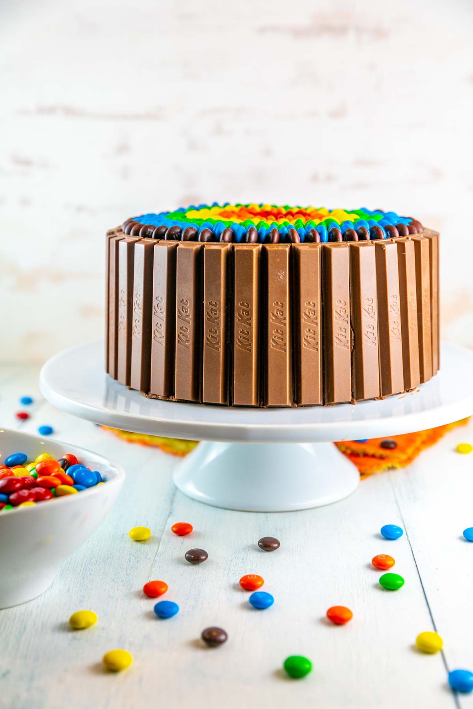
> Set the gripper width for the kit kat bar at (x=277, y=326): how wide is it? Tell me briefly.
0.6 inches, roughly.
> How long do you think the cake stand pedestal base is? Tell me briefly.
Roughly 4.5 inches.
> Next: overall length of the chocolate candy cake. Tell me briefly.
Around 7.3 inches, longest side.
> Estimate the real-world distance between the cake stand pedestal base at (x=267, y=476) and the kit kat bar at (x=277, y=326). Tell me briefly.
4.5 inches
